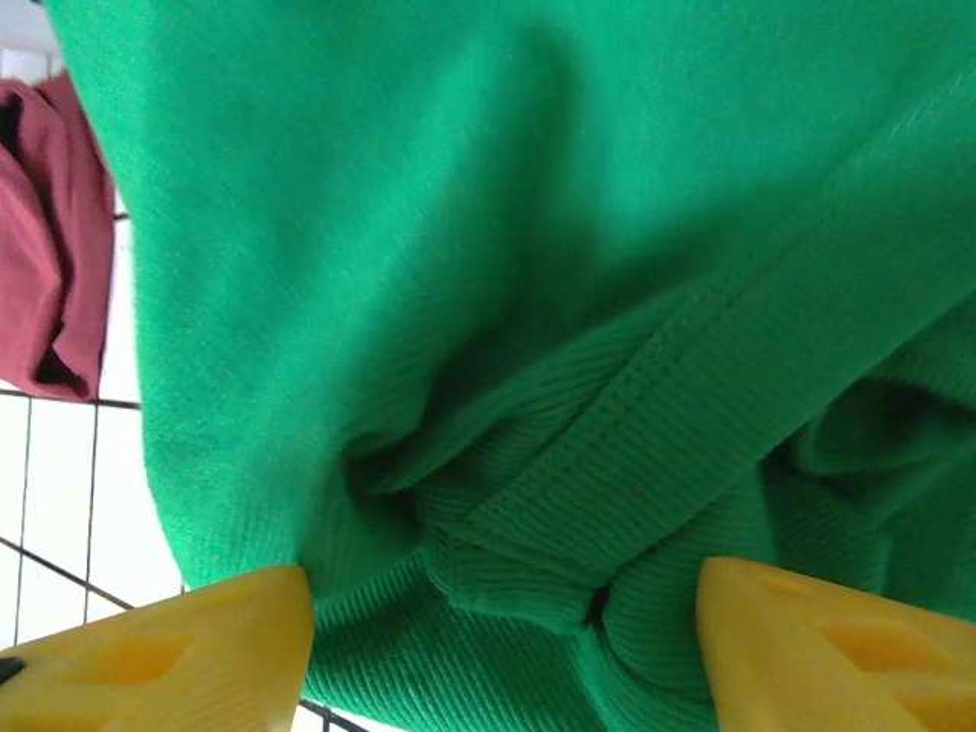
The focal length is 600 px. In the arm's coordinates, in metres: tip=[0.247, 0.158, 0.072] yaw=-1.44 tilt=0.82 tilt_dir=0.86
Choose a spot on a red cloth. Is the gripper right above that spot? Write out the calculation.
Red cloth: at (55, 183)
Spot straight below the gripper: (500, 594)
Gap right in the picture ≈ -0.295 m
Gap up in the picture ≈ 0.159 m
Picture right, in the arm's axes = (cos(yaw), sin(yaw)) = (cos(-1.44), sin(-1.44)) = (0.130, -0.991)
Picture up, in the arm's axes = (-sin(yaw), cos(yaw)) = (0.991, 0.130)
Move = gap right × picture right + gap up × picture up = -0.295 × (0.130, -0.991) + 0.159 × (0.991, 0.130) = (0.119, 0.313) m
New position = tip + move = (0.247, 0.158) + (0.119, 0.313) = (0.366, 0.471) m
Length of the move = √(0.119² + 0.313²) = 0.335 m
Lined up (within 0.02 m)? 0.335 ≥ 0.02, so no
